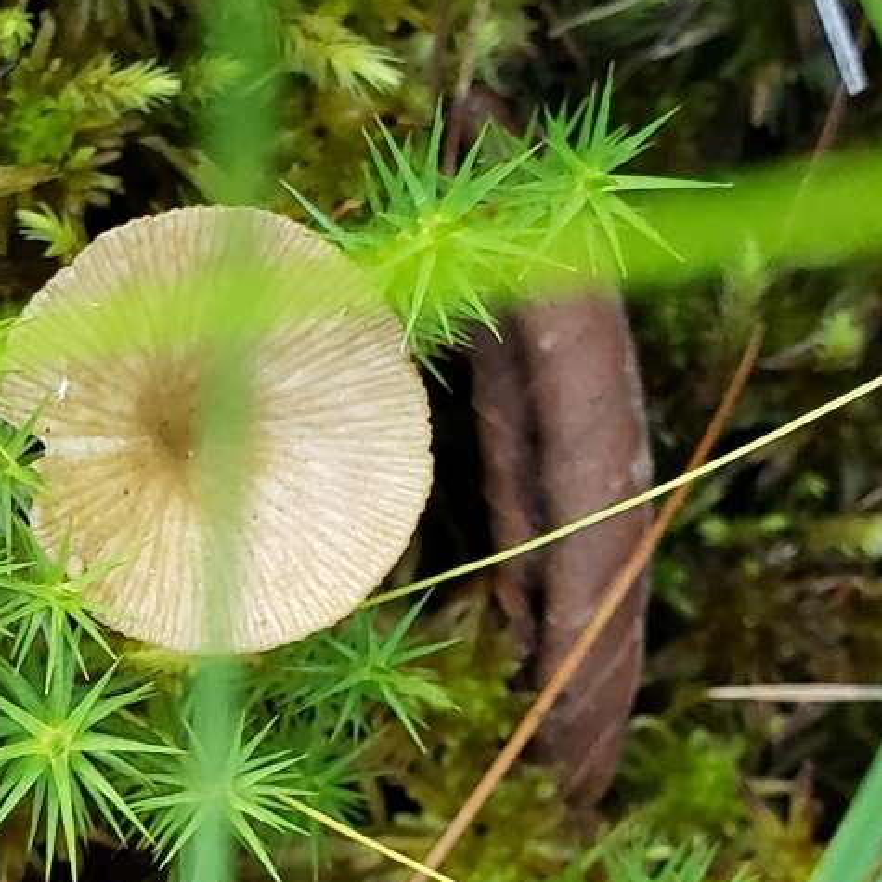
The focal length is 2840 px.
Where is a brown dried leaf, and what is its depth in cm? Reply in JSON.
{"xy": [559, 479], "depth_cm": 21.3}
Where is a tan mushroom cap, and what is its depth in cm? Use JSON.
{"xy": [286, 431], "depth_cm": 19.3}
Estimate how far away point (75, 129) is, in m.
0.20
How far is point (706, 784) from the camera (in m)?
0.22
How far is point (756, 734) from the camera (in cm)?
22.5
